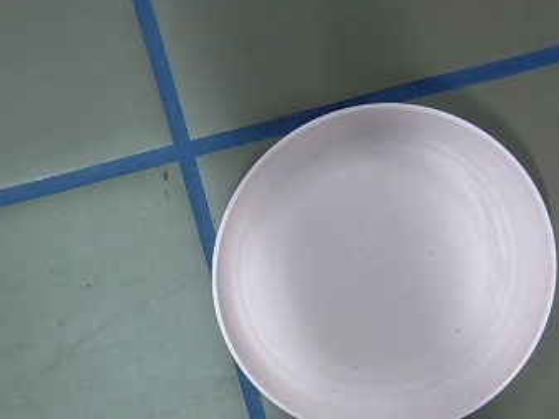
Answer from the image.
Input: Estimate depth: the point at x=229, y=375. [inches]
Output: 18.7 in
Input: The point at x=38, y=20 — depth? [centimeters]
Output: 43.4 cm
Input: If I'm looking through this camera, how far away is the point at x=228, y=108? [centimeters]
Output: 44.6 cm
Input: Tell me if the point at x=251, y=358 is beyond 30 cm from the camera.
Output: yes
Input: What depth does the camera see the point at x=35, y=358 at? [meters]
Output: 0.469 m
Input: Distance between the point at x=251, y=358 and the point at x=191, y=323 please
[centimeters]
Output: 4.4 cm
